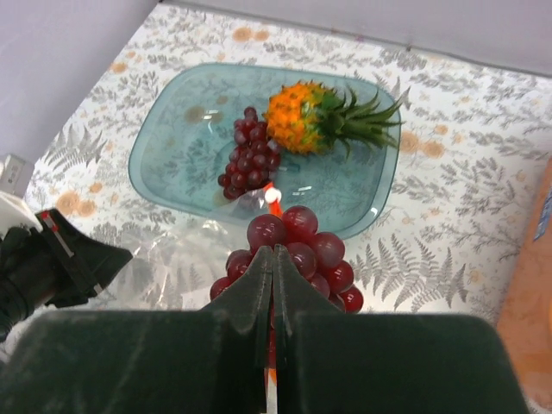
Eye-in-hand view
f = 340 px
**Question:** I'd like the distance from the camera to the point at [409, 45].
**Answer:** 60.0 centimetres

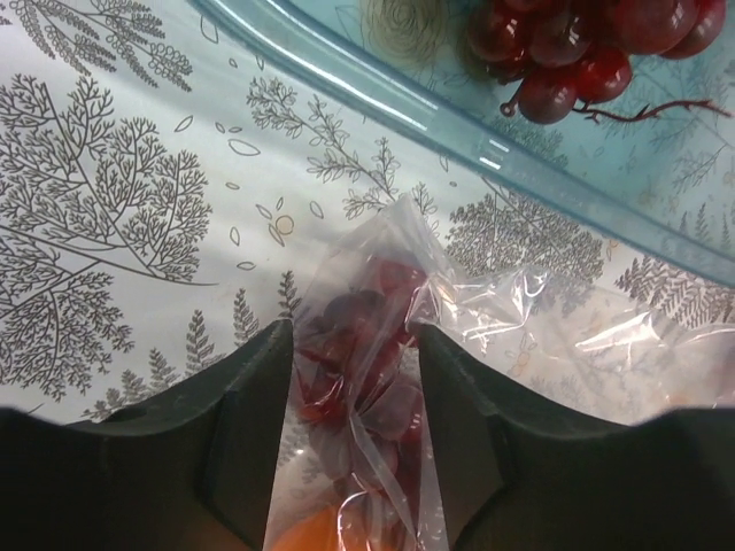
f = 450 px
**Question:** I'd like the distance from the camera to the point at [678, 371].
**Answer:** 34.3 centimetres

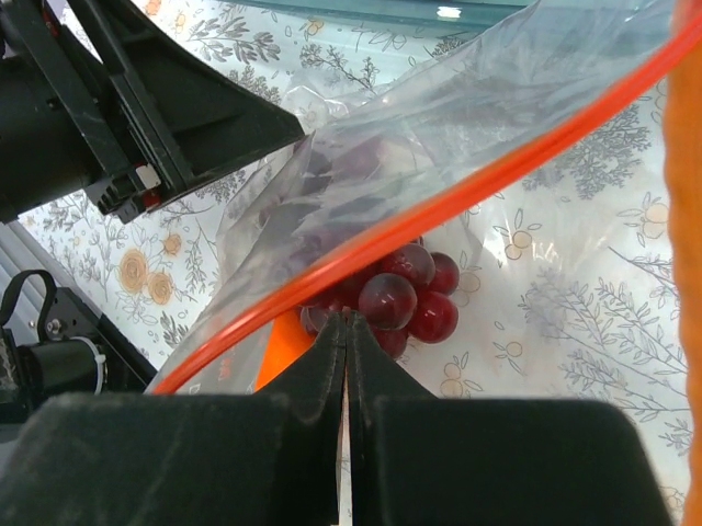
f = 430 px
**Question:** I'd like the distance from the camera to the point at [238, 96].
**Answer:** 20.6 centimetres

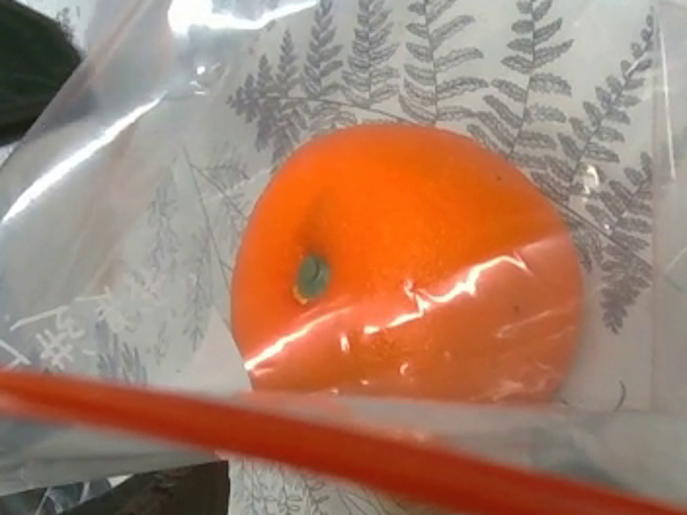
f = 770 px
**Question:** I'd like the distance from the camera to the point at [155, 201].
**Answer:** 29.0 centimetres

